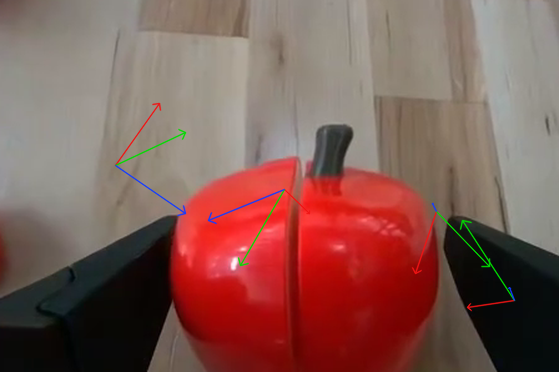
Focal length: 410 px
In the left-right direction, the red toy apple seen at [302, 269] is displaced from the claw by 0.7 centimeters to the left.
